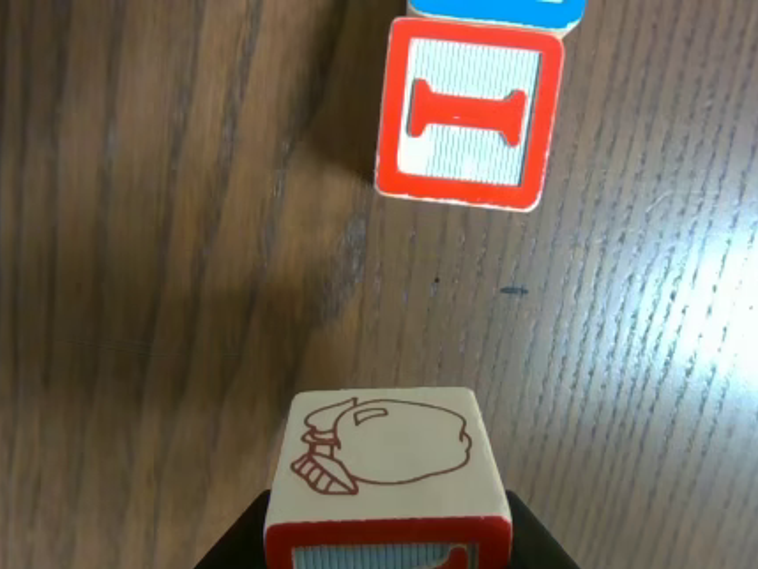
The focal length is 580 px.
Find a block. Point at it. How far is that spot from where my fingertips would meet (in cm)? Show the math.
Where the fingertips would meet: pixel (377, 521), depth ≈ 9.5 cm
Block: pixel (389, 527), depth ≈ 7.0 cm
Ahead = object depth - fingertip depth = 7.0 - 9.5 = -2.5 cm
Right of the fingertips ≈ 0.2 cm
Down from the fingertips ≈ -0.8 cm
Total distance = √(ahead² + right² + down²) = √((-2.5)² + 0.2² + (-0.8)²) = 2.6 cm
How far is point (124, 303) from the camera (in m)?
0.141
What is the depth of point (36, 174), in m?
0.134
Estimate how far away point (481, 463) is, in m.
0.079
